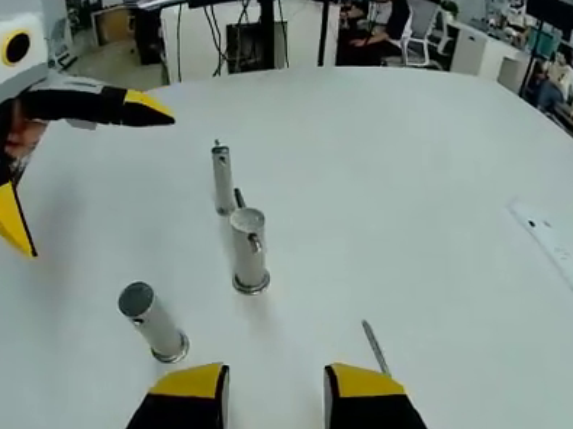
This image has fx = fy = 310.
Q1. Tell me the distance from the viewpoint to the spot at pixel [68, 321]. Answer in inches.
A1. 7.0in

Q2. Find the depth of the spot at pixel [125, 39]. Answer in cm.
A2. 364.9cm

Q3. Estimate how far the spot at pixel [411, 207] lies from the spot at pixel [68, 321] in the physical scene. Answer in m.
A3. 0.315m

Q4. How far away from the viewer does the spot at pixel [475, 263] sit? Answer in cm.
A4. 24.0cm

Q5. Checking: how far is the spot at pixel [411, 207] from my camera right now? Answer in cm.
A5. 28.5cm

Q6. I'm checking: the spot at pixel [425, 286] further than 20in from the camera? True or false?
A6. False

